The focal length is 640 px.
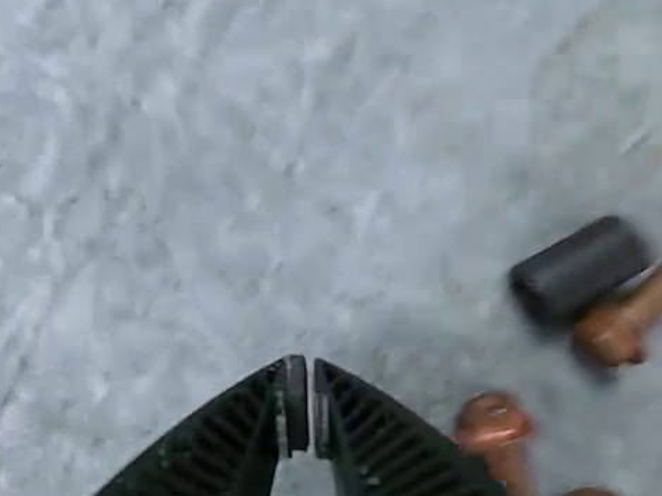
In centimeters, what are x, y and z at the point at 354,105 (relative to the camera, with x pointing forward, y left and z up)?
(16.5, -0.6, 3.6)

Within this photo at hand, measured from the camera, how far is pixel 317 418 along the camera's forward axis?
0.118 metres

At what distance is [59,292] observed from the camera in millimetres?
146

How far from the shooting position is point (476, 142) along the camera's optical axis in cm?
16.8

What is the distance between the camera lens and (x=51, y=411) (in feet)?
0.472

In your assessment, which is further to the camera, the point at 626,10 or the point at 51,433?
the point at 626,10

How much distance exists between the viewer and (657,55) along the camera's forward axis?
0.177 m

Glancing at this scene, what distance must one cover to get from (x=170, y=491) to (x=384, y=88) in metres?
0.114

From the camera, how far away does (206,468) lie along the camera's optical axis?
0.315 ft

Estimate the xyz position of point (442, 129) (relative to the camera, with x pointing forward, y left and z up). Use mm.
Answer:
(168, -29, 31)

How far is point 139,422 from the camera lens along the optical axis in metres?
0.146

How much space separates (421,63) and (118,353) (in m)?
0.105

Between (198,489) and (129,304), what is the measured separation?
0.067 m

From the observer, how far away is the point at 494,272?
163 millimetres

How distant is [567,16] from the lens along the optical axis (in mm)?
175

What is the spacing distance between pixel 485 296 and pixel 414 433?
2.70 inches

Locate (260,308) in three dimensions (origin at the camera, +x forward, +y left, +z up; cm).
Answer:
(15.3, 1.7, -1.5)

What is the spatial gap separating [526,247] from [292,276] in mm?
62

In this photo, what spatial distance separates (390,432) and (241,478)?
25mm
